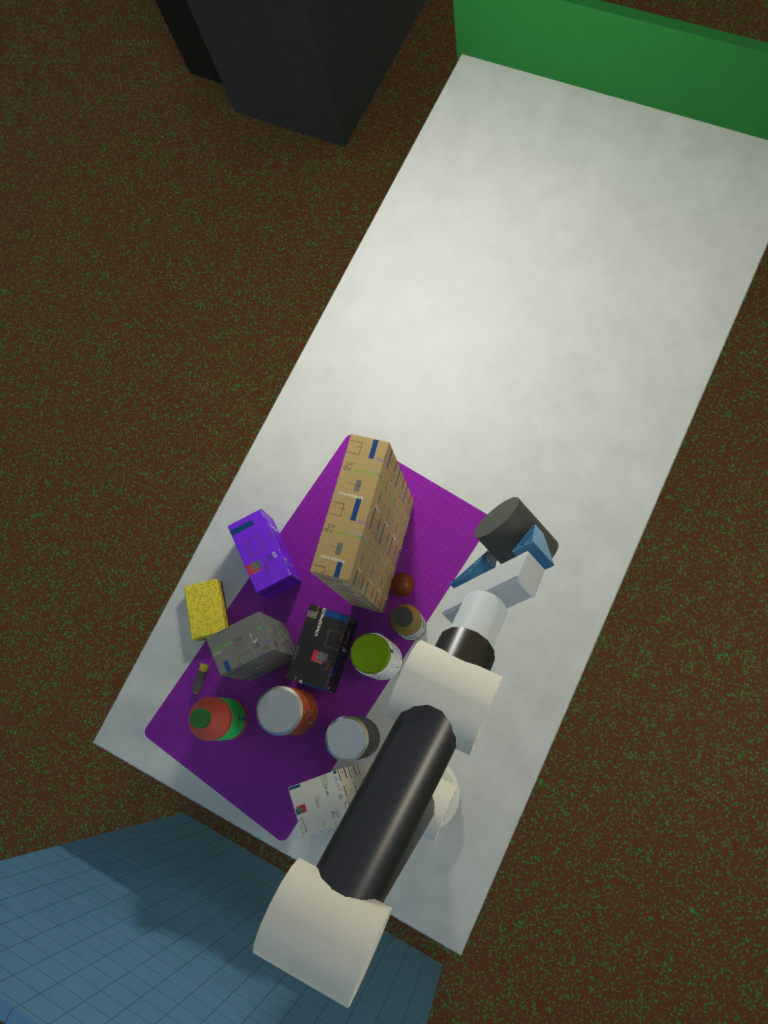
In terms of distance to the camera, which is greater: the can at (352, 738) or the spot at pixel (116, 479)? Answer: the spot at pixel (116, 479)
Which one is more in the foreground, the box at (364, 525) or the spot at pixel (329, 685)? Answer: the box at (364, 525)
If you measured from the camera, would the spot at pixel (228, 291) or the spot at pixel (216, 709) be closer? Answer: the spot at pixel (216, 709)
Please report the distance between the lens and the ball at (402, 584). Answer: 1.33 metres
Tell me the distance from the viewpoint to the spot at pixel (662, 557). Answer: 1.98 metres
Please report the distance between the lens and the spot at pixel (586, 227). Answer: 1.49 metres
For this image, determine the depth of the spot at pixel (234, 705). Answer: 1.30 metres
